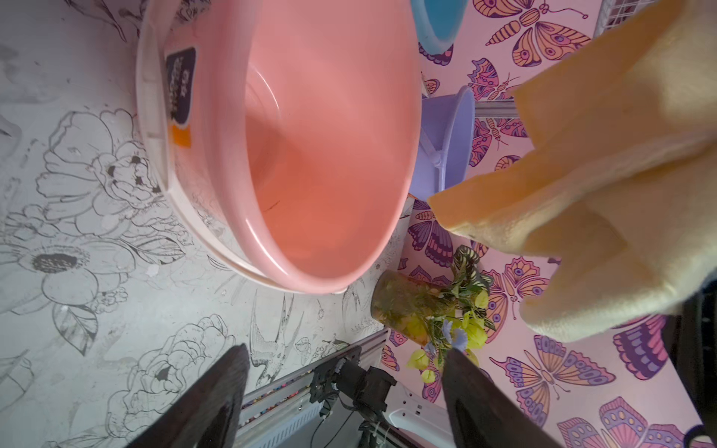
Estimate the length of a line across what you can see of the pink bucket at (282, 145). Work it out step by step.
Physical size ~ 21.2 cm
Edges: (145, 146), (417, 146)
Apparent size = 417 - 145 = 272 px
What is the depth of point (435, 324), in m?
0.608
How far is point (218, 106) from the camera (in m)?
0.097
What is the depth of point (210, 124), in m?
0.099
